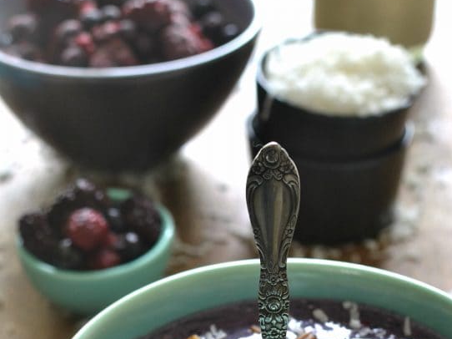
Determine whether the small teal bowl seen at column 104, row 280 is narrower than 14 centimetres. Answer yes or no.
Yes.
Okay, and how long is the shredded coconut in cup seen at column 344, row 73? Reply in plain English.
I'd say 7.6 centimetres.
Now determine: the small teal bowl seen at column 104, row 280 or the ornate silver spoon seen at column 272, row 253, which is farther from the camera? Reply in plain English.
The farther one is the small teal bowl.
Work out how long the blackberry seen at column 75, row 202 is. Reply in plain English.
Looks like 2.7 centimetres.
